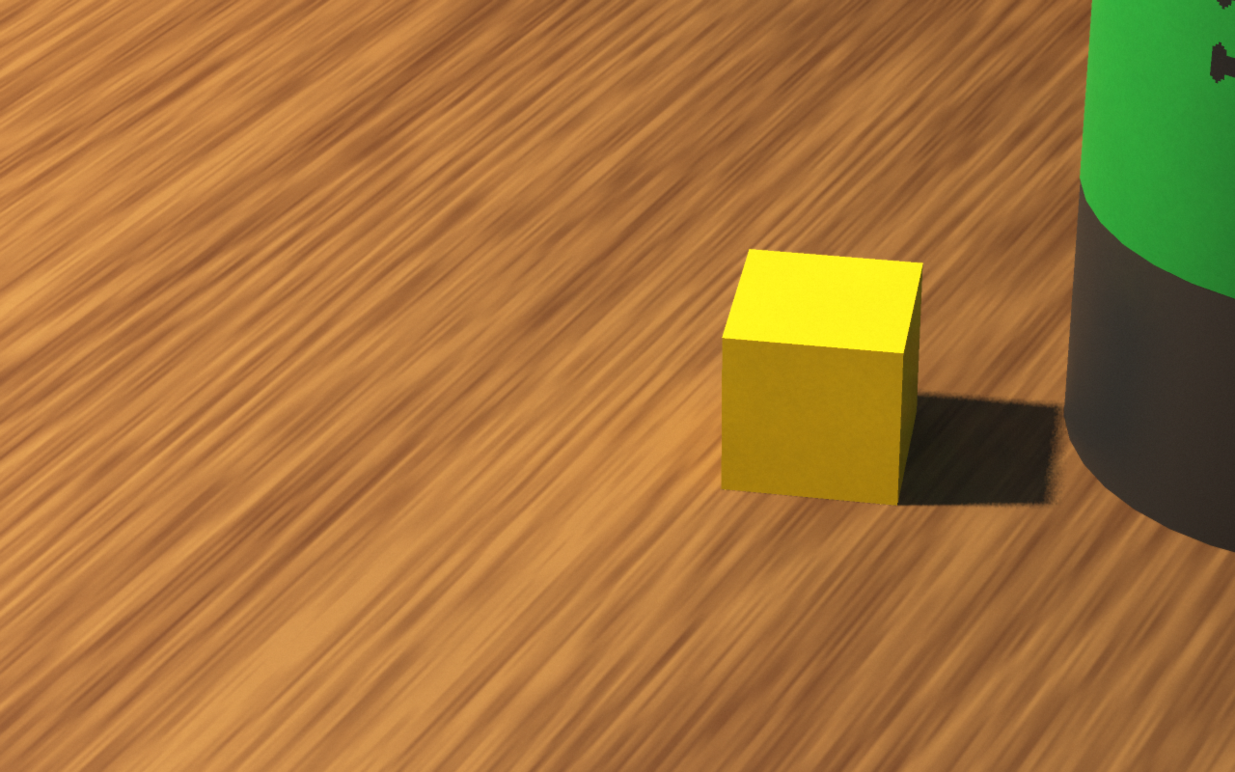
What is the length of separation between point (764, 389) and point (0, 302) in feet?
0.434

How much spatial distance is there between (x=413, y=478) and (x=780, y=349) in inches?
2.29

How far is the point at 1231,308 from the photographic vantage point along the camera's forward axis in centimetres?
44.3

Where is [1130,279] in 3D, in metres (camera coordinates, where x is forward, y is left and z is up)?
(0.456, -0.071, 0.015)

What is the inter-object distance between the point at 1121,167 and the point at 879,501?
6.0 cm

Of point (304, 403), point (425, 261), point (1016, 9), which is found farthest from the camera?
point (1016, 9)

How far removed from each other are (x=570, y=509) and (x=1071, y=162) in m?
0.132

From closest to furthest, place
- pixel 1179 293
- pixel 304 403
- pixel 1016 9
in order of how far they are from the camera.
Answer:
pixel 1179 293 → pixel 304 403 → pixel 1016 9

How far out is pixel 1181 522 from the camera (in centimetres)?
46.5

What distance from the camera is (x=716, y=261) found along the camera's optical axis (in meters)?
0.533

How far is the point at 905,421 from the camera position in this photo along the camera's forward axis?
474mm

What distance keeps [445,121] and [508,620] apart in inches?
5.84

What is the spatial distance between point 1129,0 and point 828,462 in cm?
7.9

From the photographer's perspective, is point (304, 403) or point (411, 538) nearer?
point (411, 538)

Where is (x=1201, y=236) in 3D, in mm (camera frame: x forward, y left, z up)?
(441, -78, 20)

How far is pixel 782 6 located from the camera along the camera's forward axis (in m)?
0.613

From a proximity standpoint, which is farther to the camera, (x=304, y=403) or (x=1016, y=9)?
(x=1016, y=9)

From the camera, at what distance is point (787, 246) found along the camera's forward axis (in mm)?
537

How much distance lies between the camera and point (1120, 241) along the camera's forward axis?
1.495 feet

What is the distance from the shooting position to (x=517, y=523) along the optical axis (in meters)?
0.470

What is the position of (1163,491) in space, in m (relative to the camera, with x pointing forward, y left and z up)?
(0.465, -0.077, -0.015)

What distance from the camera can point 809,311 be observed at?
469mm

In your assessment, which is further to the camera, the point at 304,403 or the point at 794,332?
the point at 304,403
